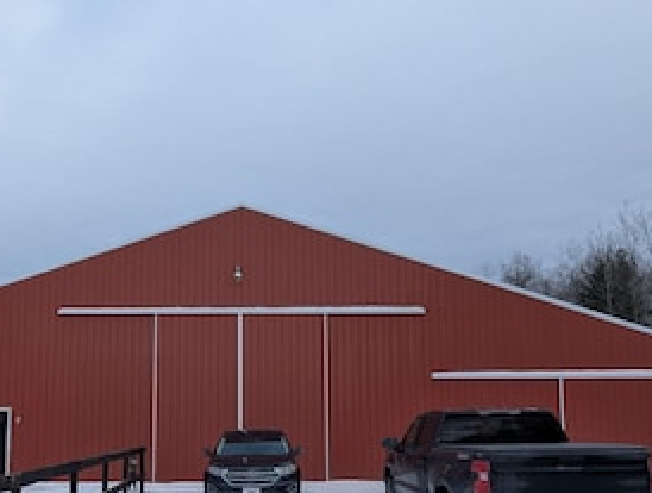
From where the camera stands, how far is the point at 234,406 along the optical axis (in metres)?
17.8

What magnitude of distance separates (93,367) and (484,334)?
10.2 metres

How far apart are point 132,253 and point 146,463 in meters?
5.52

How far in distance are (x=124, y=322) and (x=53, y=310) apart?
193 cm

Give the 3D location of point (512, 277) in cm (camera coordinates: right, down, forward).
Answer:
(1237, 232, 5067)

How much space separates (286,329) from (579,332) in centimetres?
746

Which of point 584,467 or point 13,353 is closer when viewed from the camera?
point 584,467

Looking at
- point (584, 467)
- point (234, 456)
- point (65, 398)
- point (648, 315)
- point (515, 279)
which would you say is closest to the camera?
point (584, 467)

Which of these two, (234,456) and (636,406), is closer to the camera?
(234,456)

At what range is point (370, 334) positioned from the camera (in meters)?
18.7

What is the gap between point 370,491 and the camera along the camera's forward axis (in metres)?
16.6

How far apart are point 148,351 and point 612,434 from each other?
1194 centimetres

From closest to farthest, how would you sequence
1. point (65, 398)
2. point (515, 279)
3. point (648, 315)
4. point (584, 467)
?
point (584, 467) → point (65, 398) → point (648, 315) → point (515, 279)

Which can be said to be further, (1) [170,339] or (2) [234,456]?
(1) [170,339]

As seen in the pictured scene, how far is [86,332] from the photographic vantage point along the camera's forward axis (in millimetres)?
18046

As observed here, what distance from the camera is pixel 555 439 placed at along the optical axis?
32.2 feet

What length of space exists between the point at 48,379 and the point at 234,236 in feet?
20.2

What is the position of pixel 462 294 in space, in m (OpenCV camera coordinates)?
(3.48, 1.31, 19.27)

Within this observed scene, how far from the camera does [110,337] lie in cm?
1804

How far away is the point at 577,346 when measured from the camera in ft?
62.3

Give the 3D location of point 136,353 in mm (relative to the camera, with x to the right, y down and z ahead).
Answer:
(-4927, 2749, 17970)

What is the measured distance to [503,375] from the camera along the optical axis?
1877cm

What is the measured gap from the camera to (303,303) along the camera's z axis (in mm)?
18782
